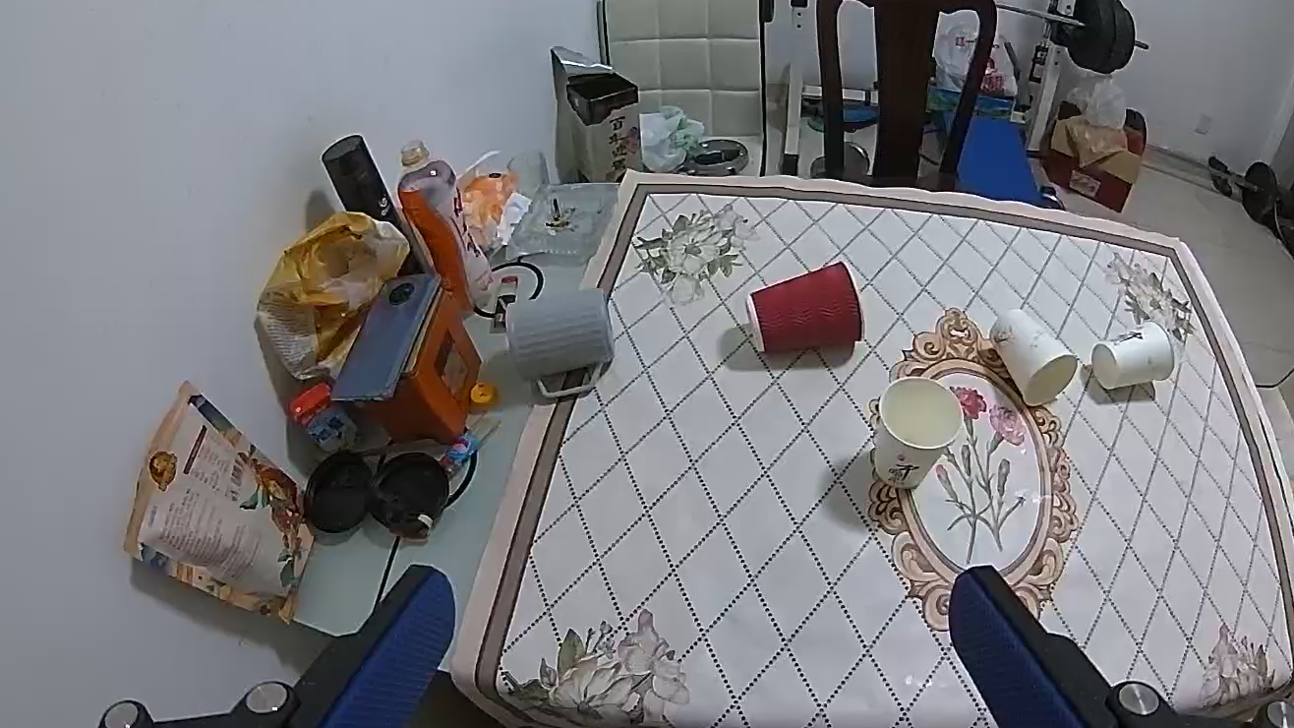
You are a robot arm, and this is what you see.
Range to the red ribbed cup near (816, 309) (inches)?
23.1 inches

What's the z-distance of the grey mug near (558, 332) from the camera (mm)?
588 millimetres

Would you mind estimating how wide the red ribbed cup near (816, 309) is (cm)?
7.4 centimetres

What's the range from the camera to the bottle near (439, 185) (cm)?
58.1 centimetres

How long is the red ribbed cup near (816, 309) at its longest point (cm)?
11.1 centimetres

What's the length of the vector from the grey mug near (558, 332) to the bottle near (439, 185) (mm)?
215 millimetres

